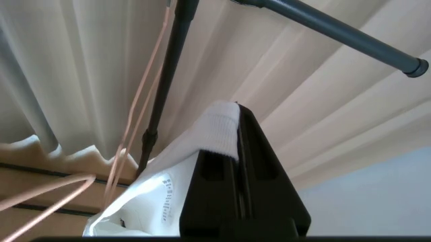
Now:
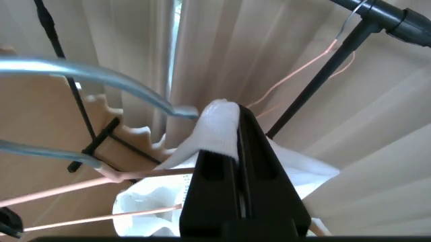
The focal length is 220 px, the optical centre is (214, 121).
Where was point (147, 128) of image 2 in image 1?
[35, 136]
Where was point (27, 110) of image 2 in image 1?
out of view
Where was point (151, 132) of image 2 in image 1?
[40, 141]
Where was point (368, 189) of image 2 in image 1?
[275, 144]
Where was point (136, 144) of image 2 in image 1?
[23, 162]
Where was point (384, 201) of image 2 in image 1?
[289, 150]
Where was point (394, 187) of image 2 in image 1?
[294, 137]
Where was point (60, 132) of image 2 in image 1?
out of view
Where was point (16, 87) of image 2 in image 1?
out of view
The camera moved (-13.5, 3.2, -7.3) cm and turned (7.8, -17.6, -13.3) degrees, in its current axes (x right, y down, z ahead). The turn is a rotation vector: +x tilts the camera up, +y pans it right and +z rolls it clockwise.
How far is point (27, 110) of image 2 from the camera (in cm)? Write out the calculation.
Same point in image 1: out of view, so can't triangulate
Depth by eye: about 131.9 cm
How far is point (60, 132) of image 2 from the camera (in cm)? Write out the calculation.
Same point in image 1: out of view, so can't triangulate
Depth by eye: about 129.7 cm
